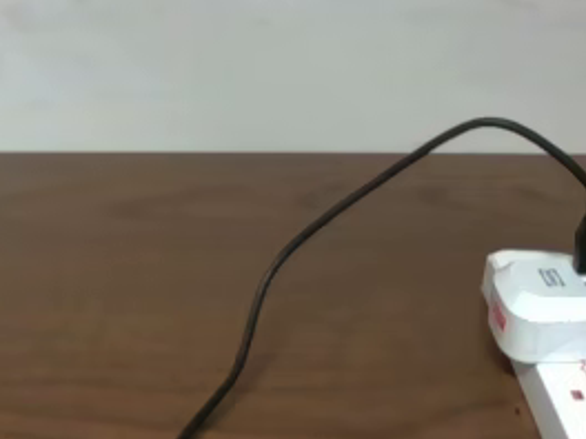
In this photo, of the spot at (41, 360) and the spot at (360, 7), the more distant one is the spot at (360, 7).
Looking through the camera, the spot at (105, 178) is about fifty-nine centimetres away.
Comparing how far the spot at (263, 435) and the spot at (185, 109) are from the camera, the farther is the spot at (185, 109).
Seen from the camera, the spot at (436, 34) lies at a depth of fifty-eight centimetres.
